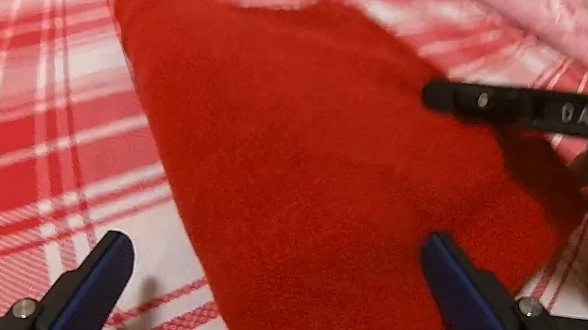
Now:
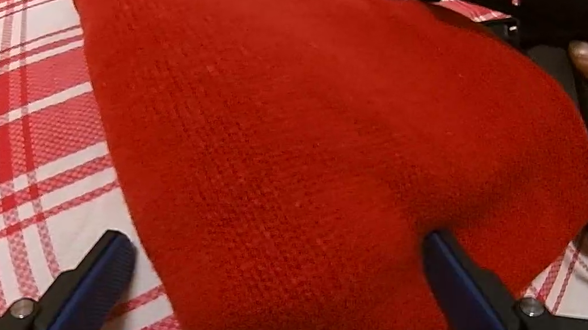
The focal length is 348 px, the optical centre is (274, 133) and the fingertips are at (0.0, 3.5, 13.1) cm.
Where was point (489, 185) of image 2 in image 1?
[477, 197]
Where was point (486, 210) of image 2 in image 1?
[475, 219]
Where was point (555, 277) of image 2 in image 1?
[548, 281]
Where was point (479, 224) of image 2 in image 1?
[470, 230]
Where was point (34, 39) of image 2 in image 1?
[76, 78]
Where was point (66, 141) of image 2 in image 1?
[111, 165]
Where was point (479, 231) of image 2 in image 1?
[471, 234]
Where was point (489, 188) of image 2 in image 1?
[477, 199]
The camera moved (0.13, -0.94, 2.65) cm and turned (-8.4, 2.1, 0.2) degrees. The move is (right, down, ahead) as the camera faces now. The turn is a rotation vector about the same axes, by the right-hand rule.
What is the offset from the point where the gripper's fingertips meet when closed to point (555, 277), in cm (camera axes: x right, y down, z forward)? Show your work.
Same point in image 1: (548, 281)
Lens distortion: too large to triangulate
Depth ~ 12.2 cm
Right of the camera ~ 14.4 cm
Down from the camera ~ 7.3 cm
Offset = (right, down, depth) - fingertips = (14.4, 7.3, 12.2) - (0.0, 3.5, 13.1) = (14.4, 3.8, -0.9) cm
Would the fingertips close on that exact spot? no
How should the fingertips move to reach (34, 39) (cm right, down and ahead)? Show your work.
Same point in image 1: (76, 78)
Lens distortion: too large to triangulate
Depth ~ 15.2 cm
Right of the camera ~ -13.1 cm
Down from the camera ~ -5.2 cm
Offset = (right, down, depth) - fingertips = (-13.1, -5.2, 15.2) - (0.0, 3.5, 13.1) = (-13.1, -8.7, 2.1) cm
Would the fingertips close on that exact spot? no
